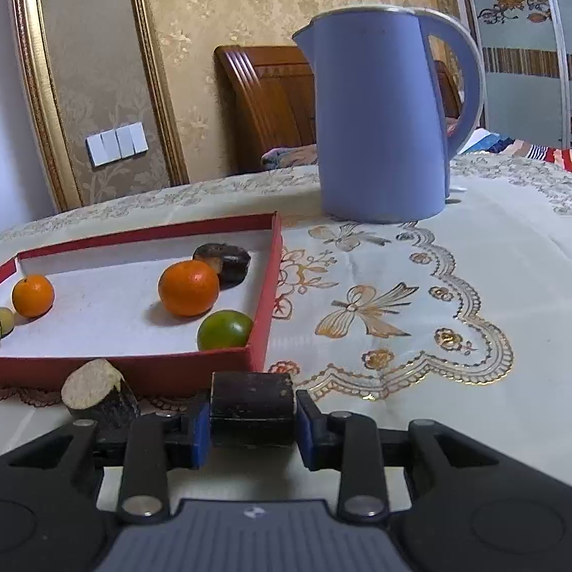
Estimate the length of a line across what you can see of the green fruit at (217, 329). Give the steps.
Physical size ≈ 3.0 cm
Edges: (198, 332), (251, 326)
Apparent size = √((251 − 198)² + (332 − 326)²) = 53 px
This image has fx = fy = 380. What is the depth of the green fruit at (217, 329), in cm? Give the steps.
Depth = focal length × physical size / apparent size = 380 × 3.0 / 53 = 21.5 cm
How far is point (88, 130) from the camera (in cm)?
89.4
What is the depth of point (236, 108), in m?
1.200
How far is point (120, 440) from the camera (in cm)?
8.9
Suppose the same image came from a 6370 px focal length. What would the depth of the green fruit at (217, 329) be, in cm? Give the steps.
Depth = focal length × physical size / apparent size = 6370 × 3.0 / 53 = 360.6 cm
